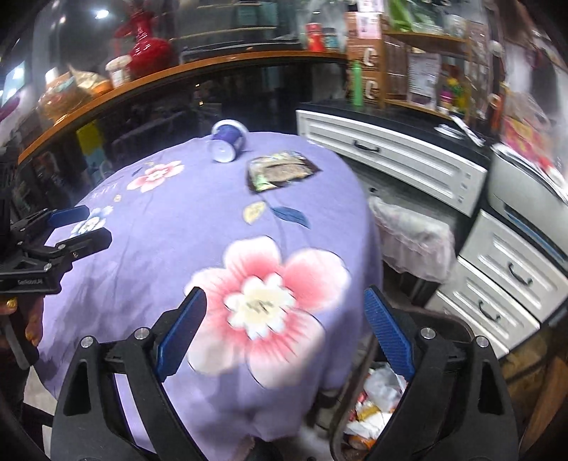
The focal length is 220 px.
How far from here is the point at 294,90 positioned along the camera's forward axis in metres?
1.265

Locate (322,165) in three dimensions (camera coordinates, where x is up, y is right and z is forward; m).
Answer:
(0.117, 0.069, 0.384)

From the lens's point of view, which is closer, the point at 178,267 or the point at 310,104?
the point at 178,267

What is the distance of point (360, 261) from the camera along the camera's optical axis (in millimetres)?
214

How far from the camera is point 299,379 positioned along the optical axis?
14.3 centimetres

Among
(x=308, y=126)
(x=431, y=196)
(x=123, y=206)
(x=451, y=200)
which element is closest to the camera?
(x=123, y=206)

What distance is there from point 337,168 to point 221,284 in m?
0.281

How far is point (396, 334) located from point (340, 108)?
81.5cm

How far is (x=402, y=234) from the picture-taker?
638mm

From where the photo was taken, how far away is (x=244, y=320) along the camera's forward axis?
6.84 inches

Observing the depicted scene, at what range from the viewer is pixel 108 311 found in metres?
0.177

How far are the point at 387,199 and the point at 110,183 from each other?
934 mm

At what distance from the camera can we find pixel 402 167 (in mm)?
579

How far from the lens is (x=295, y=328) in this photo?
0.540ft

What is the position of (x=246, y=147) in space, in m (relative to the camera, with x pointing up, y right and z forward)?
(0.202, -0.094, 0.506)

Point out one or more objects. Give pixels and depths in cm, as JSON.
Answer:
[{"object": "purple flowered cloth", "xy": [160, 248], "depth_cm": 25.4}, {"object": "flat snack wrapper", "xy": [280, 170], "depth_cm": 34.9}, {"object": "plastic liner", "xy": [412, 238], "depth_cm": 60.6}]

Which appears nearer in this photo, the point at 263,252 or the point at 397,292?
the point at 263,252

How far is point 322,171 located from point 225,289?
260 millimetres
